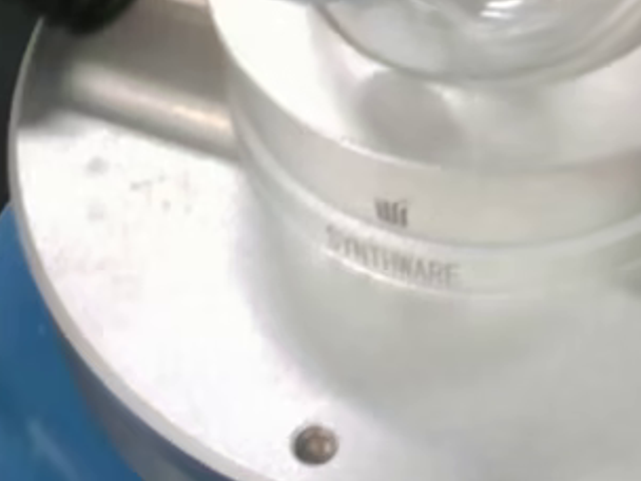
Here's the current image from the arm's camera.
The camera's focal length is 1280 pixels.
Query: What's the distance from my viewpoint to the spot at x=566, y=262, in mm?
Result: about 167 millimeters
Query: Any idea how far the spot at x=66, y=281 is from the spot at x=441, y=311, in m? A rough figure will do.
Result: about 0.05 meters
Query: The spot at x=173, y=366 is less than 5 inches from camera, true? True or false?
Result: false
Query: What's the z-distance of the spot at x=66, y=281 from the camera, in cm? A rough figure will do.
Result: about 18 centimeters
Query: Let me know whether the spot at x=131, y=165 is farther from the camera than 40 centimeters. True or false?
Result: false
